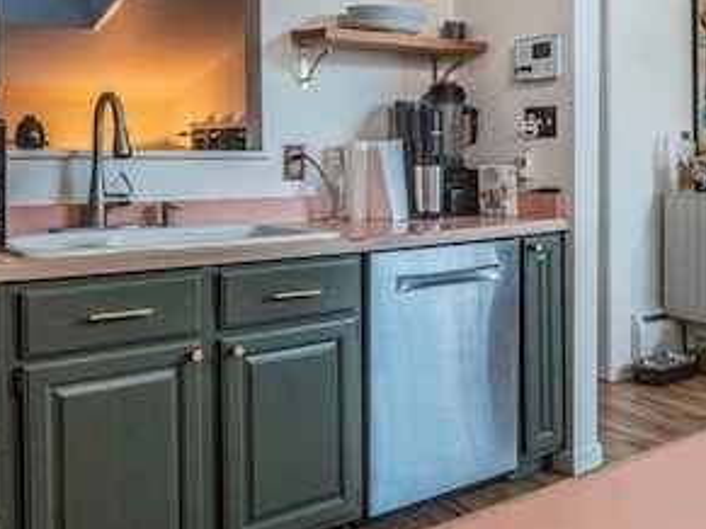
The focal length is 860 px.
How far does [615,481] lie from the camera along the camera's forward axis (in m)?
0.71

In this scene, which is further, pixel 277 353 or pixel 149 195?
pixel 149 195

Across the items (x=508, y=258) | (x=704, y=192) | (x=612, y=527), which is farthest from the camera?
(x=704, y=192)

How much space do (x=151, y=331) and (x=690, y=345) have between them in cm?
334

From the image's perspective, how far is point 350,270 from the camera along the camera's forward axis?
2428 mm

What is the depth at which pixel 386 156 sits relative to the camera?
296cm

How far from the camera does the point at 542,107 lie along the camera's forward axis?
2.99 metres

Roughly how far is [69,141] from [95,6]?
0.84m

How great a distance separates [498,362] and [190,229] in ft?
3.46

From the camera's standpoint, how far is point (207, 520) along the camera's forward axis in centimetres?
228

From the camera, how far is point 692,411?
3.63 metres

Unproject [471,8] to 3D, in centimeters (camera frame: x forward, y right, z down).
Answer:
(326, 46, -100)

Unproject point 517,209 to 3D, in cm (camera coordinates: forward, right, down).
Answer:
(303, 59, -20)

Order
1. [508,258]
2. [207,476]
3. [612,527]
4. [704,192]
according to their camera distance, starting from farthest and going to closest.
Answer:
[704,192] → [508,258] → [207,476] → [612,527]

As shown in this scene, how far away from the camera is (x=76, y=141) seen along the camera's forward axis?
17.0ft

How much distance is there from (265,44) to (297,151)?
1.24 feet

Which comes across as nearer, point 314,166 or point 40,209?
point 40,209

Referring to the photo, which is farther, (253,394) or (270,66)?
(270,66)

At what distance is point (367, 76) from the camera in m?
3.18

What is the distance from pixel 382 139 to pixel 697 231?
6.36 feet

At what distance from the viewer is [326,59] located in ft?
10.1

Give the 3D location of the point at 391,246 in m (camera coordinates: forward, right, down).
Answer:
(2.48, 0.12, -0.06)

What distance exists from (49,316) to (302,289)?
2.04 feet
